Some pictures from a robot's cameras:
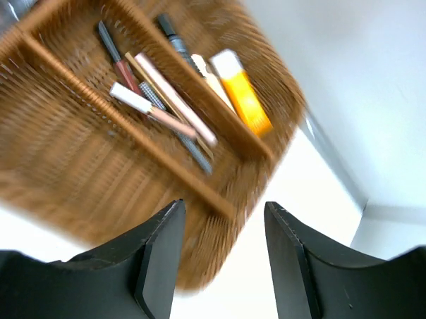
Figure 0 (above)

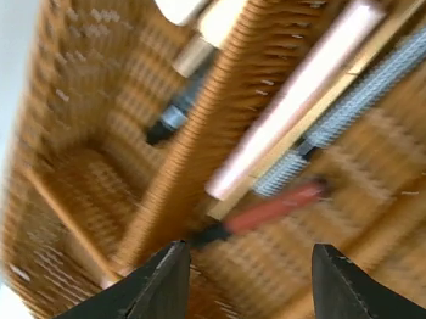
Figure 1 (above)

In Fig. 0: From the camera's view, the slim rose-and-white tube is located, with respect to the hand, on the left.
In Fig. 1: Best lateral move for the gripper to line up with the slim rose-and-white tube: right.
